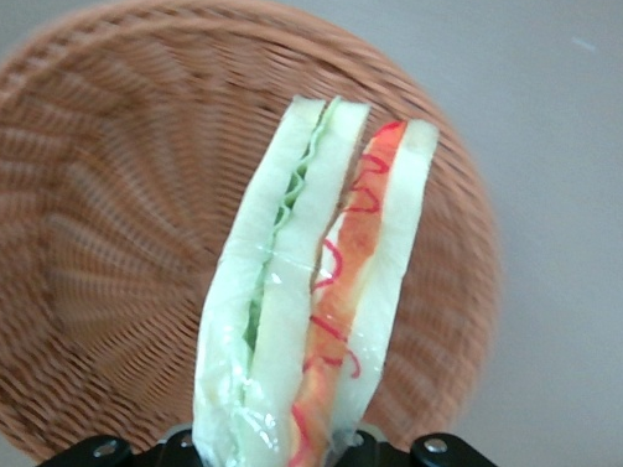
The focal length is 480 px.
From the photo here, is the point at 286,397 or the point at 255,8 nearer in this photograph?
the point at 286,397

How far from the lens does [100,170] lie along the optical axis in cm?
27.3

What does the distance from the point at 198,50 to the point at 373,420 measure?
9.01 inches

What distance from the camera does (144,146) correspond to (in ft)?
0.882

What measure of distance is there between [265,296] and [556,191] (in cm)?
23.1

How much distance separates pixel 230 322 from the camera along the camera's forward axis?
11.0 cm

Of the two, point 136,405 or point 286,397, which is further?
point 136,405

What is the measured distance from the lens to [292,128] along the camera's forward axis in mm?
139

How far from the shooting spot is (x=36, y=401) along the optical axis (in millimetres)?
279

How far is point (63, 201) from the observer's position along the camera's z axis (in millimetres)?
280

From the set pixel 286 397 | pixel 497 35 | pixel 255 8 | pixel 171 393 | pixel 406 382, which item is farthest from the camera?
pixel 171 393

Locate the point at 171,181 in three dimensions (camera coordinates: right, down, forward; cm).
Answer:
(-7.9, -2.9, 27.3)

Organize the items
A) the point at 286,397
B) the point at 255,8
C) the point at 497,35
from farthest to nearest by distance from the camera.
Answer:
1. the point at 497,35
2. the point at 255,8
3. the point at 286,397

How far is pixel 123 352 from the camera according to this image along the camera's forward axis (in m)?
0.296

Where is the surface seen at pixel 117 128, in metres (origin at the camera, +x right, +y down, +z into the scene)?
(-0.107, -0.058, 0.267)

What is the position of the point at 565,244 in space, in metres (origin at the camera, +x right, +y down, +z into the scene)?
(0.154, 0.007, 0.287)

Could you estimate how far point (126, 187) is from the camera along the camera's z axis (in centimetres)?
27.3

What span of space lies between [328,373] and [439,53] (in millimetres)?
213

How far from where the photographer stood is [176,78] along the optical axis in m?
0.250

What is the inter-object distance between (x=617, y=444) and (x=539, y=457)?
0.174ft

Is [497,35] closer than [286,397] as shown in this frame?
No

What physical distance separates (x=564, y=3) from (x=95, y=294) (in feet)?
1.014

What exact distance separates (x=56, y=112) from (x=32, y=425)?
178mm
